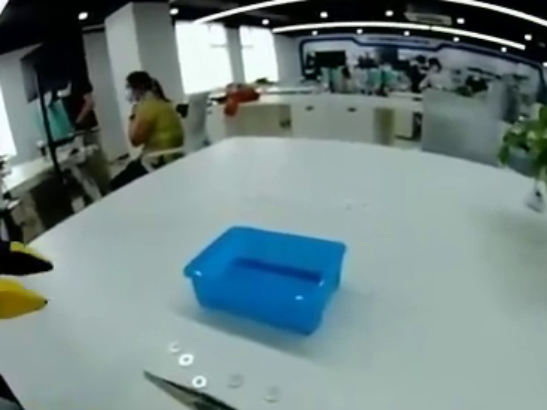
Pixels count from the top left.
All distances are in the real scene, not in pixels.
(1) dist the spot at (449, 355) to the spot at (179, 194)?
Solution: About 0.664 m.
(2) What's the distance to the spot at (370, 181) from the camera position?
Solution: About 0.730 m.
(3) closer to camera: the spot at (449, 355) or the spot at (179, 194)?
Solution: The spot at (449, 355).
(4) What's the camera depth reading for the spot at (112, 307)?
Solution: About 0.383 m.
